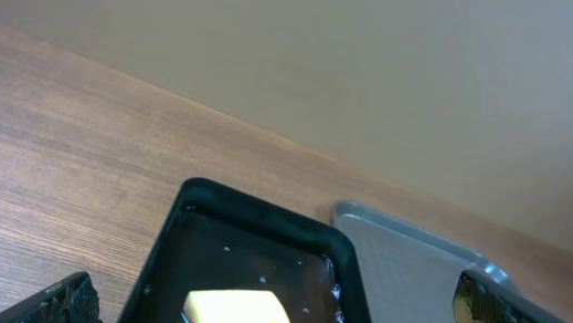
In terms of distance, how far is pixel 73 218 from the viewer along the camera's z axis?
296 millimetres

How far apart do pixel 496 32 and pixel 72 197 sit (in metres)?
0.613

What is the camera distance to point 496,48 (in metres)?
0.569

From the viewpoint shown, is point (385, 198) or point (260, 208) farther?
point (385, 198)

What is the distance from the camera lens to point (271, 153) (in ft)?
1.824

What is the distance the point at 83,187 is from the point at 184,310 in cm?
16.2

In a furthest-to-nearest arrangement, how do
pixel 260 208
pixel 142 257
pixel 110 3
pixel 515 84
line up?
1. pixel 515 84
2. pixel 110 3
3. pixel 260 208
4. pixel 142 257

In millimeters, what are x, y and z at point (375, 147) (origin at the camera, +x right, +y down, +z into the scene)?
(160, -25, 646)

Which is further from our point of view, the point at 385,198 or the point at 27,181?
the point at 385,198

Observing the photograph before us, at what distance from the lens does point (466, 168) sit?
0.674 meters

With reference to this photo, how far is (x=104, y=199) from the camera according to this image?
32.9cm

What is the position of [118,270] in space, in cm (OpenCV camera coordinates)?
(-13.1, 8.5, 27.5)

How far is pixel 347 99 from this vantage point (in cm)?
60.1

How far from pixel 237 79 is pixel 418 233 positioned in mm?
366

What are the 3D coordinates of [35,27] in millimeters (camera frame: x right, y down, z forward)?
(-380, -203, 530)

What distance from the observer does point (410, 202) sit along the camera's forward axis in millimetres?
630

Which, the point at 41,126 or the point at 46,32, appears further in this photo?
the point at 46,32

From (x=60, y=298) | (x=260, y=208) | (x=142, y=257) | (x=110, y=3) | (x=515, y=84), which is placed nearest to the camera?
(x=60, y=298)

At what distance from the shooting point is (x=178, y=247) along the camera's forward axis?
1.031ft

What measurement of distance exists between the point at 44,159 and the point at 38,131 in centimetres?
5.1

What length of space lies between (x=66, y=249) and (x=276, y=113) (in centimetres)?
40.1

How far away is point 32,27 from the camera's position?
1.738 ft
